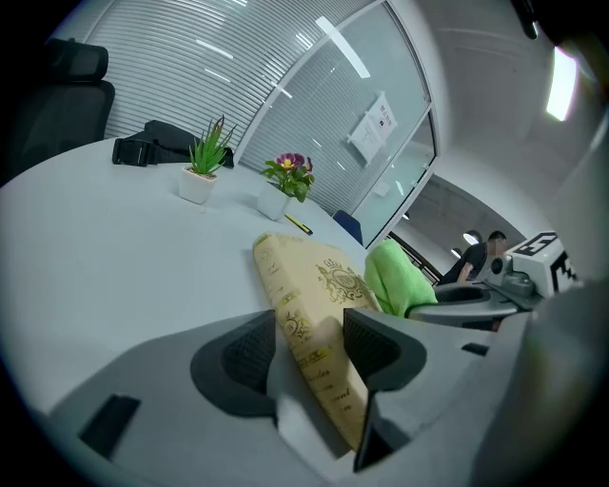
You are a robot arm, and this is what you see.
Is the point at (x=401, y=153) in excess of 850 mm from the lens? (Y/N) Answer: Y
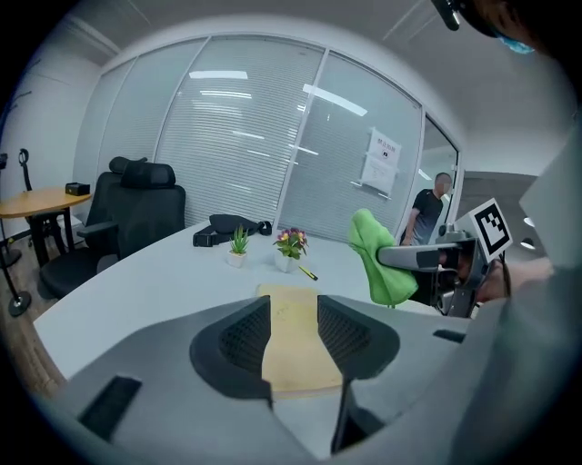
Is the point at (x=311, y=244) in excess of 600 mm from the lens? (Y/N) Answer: Y
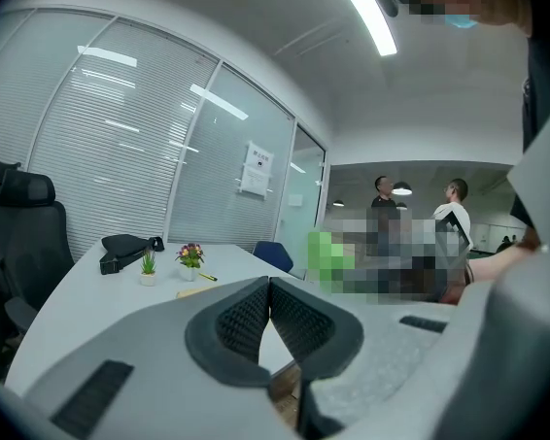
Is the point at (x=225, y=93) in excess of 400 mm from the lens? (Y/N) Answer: Y
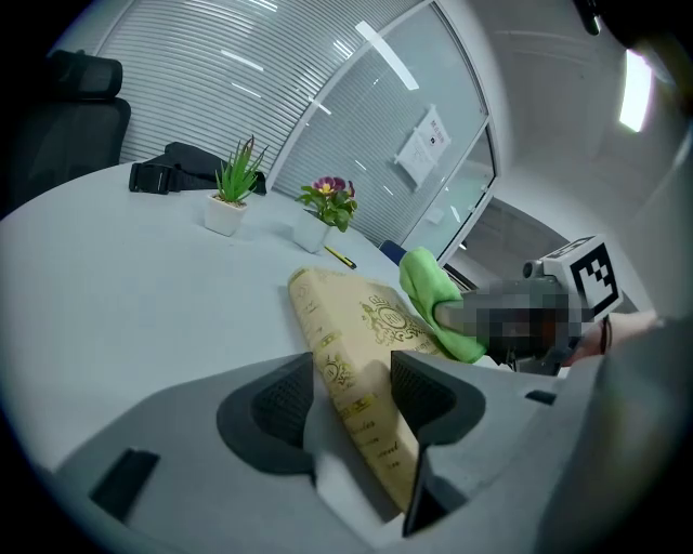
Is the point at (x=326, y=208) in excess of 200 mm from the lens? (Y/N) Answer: Y
